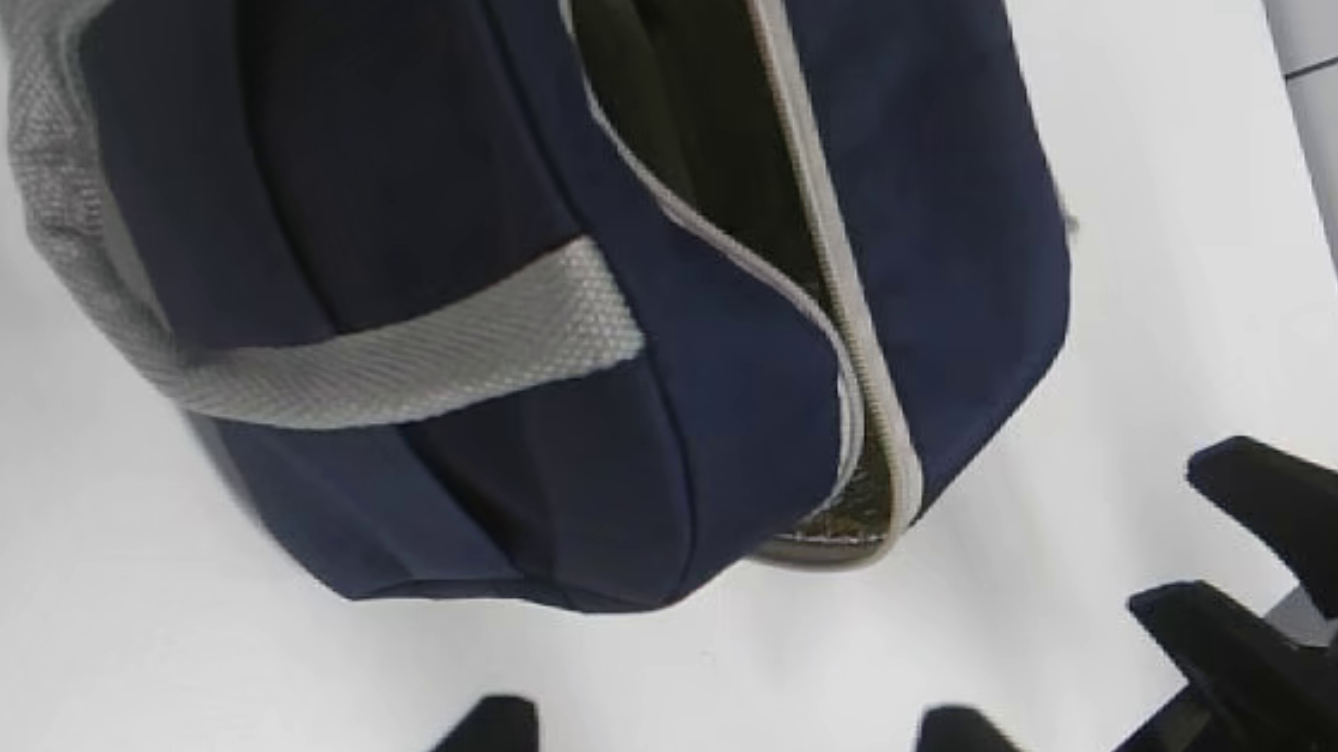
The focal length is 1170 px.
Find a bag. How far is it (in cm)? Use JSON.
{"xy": [580, 293], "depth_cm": 17.7}
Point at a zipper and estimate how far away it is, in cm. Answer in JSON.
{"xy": [898, 449], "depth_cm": 25.8}
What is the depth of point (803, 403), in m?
0.218
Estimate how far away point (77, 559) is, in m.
0.342
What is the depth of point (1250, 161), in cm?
66.7
